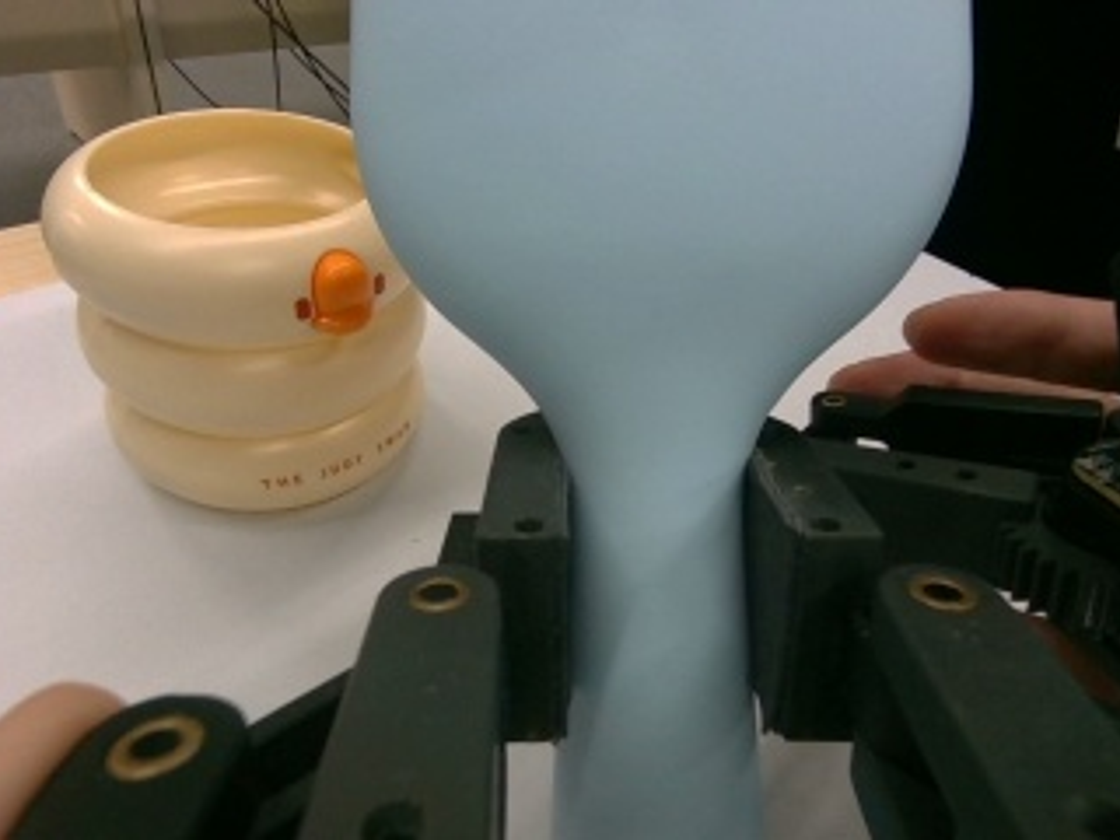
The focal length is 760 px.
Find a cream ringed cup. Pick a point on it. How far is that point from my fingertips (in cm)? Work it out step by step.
Where the fingertips would meet: pixel (646, 471), depth ≈ 11.4 cm
Cream ringed cup: pixel (232, 330), depth ≈ 19.4 cm
Ahead = object depth - fingertip depth = 19.4 - 11.4 = 8.0 cm
Right of the fingertips ≈ -9.9 cm
Down from the fingertips ≈ -3.1 cm
Straight-line distance = √(ahead² + right² + down²) = √(8.0² + (-9.9)² + (-3.1)²) = 13.1 cm
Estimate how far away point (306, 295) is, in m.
0.19
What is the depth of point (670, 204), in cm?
8.1
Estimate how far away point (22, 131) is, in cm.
188.8
